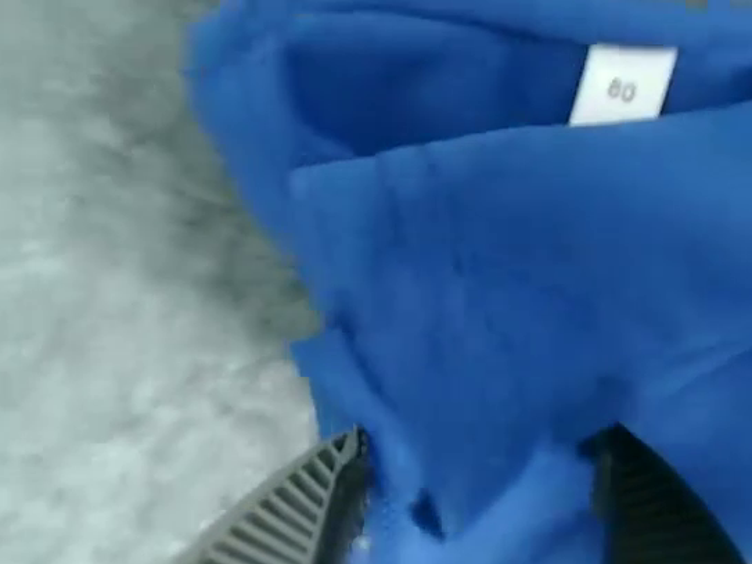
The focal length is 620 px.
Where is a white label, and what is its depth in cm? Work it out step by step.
Pixel: (621, 86)
Endpoints: (579, 84), (666, 88)
Size in the image = sqrt((666 - 579)**2 + (88 - 84)**2) = 87 px
Actual size ~ 1.4 cm
Distance = focal length * actual size / size in the image = 620 * 1.4 / 87 = 10.0 cm
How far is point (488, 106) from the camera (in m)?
0.108
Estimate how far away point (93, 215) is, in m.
0.118
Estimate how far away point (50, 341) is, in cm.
12.7
